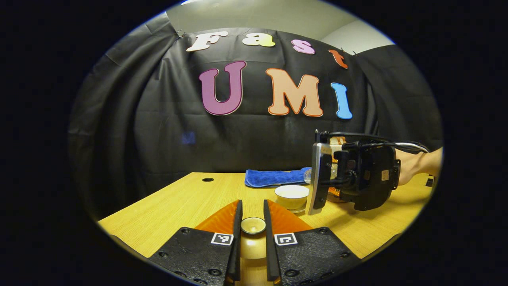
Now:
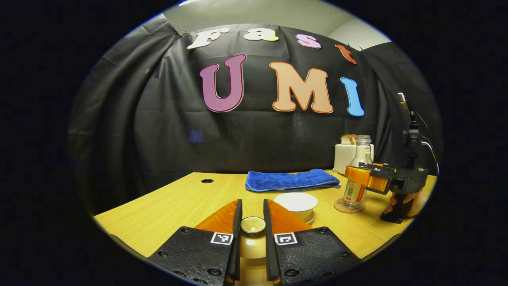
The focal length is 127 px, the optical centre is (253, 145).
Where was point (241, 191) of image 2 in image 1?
[241, 189]
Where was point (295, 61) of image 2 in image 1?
[290, 67]
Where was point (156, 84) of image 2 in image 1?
[156, 86]
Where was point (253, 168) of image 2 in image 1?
[250, 167]
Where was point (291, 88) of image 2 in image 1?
[285, 94]
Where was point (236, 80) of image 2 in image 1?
[235, 85]
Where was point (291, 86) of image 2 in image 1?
[285, 91]
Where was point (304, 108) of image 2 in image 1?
[296, 112]
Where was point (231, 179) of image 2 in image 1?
[230, 177]
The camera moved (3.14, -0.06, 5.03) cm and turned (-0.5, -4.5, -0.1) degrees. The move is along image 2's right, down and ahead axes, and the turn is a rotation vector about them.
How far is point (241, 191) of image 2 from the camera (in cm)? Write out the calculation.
Same point in image 1: (241, 189)
Lens distortion: too large to triangulate
Depth ~ 39.0 cm
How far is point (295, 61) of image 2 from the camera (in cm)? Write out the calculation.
Same point in image 1: (290, 67)
Lens distortion: too large to triangulate
Depth ~ 53.3 cm
